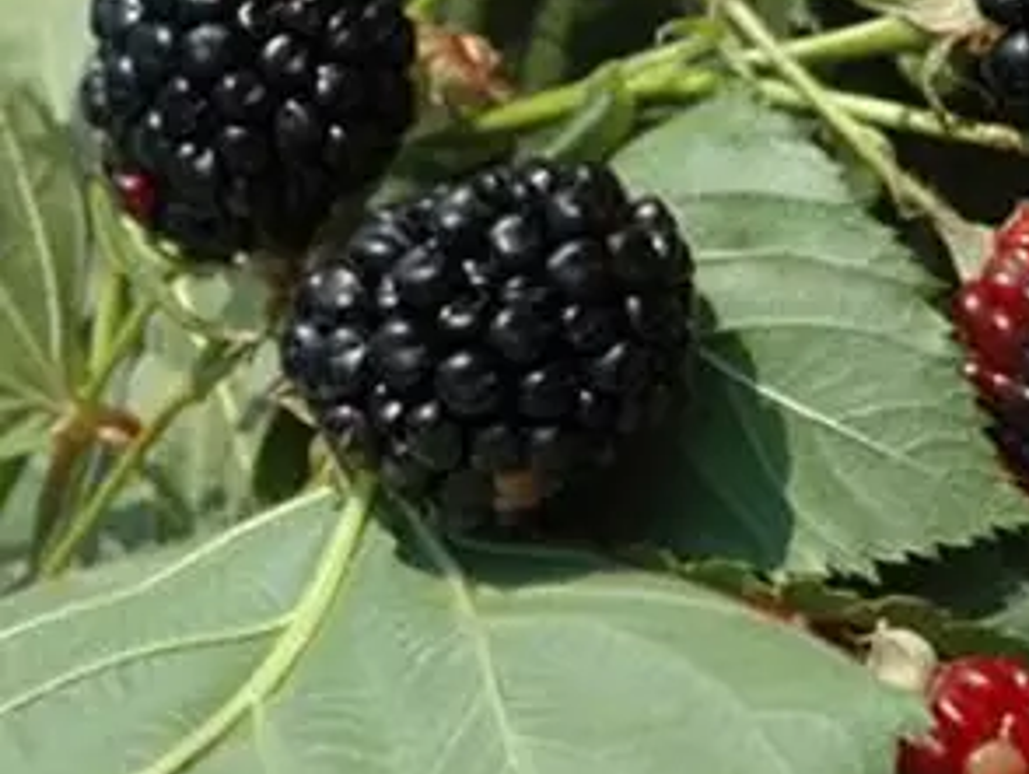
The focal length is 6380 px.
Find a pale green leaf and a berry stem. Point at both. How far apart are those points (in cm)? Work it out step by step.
Pale green leaf: at (806, 369), depth ~ 39.1 cm
Berry stem: at (694, 78), depth ~ 40.1 cm
Offset in the image plane ~ 1.9 cm
Depth offset = 40.1 - 39.1 = 1.0 cm
Total distance = sqrt(offset in the image plane**2 + depth offset**2) = sqrt(1.9**2 + 1.0**2) = 2.1 cm
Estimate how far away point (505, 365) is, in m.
0.376
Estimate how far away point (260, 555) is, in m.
0.391
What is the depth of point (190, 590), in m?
0.390
